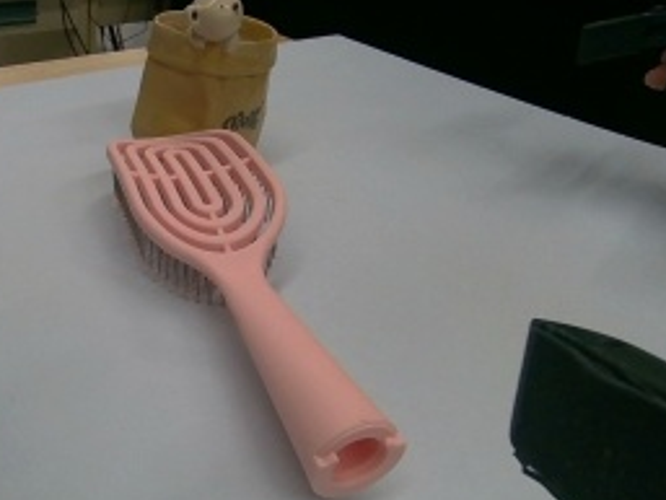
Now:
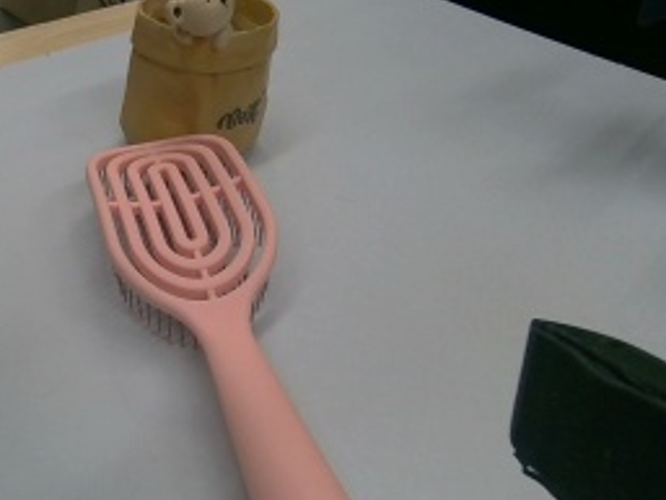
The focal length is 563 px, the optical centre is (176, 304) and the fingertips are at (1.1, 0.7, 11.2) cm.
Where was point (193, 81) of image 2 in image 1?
[203, 82]
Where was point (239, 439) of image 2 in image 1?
[263, 357]
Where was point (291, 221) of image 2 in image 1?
[293, 211]
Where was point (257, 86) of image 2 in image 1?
[258, 95]
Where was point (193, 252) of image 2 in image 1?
[209, 214]
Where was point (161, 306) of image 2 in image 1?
[182, 257]
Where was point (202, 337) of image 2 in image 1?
[221, 282]
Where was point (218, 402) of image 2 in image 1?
[239, 339]
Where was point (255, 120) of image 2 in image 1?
[255, 127]
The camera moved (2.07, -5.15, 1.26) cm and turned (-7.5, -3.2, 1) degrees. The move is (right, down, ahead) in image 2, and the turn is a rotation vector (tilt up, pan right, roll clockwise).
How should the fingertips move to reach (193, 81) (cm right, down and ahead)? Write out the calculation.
In image 1: (203, 82)
Lens distortion: small
Corrected for the turn = (203, 82) rotated by (7.5, 3.2, -1) degrees = (233, -10)
Shift in y = -10 - 81 = -91 px
Pixels from centre = -10 - 304 = -314 px
Depth = (focal length × move down - pixels from centre × move ahead) / shift = (563 × (-5.15) - (-314) × 1.26) / (-91) = (-2899.45 - (-395.64)) / (-91) = -2503.81 / (-91) = 27.5 cm
Right of the camera = (x - centre x) × depth / focal length = (193 - 176) × 27.5 / 563 = 0.8 cm
Down from the camera = (y - centre y) × depth / focal length = (81 - 304) × 27.5 / 563 = -10.9 cm
Offset = (right, down, depth) - fingertips = (0.8, -10.9, 27.5) - (1.1, 0.7, 11.2) = (-0.3, -11.6, 16.3) cm
Would the fingertips close on that exact spot? no
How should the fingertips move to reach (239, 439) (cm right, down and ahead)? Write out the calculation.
In image 1: (263, 357)
Lens distortion: small
Corrected for the turn = (263, 357) rotated by (7.5, 3.2, -1) degrees = (295, 281)
Shift in y = 281 - 439 = -158 px
Pixels from centre = 281 - 304 = -23 px
Depth = (focal length × move down - pixels from centre × move ahead) / shift = (563 × (-5.15) - (-23) × 1.26) / (-158) = (-2899.45 - (-28.98)) / (-158) = -2870.47 / (-158) = 18.2 cm
Right of the camera = (x - centre x) × depth / focal length = (239 - 176) × 18.2 / 563 = 2.0 cm
Down from the camera = (y - centre y) × depth / focal length = (439 - 304) × 18.2 / 563 = 4.4 cm
Offset = (right, down, depth) - fingertips = (2.0, 4.4, 18.2) - (1.1, 0.7, 11.2) = (0.9, 3.7, 7.0) cm
Would the fingertips close on that exact spot? no
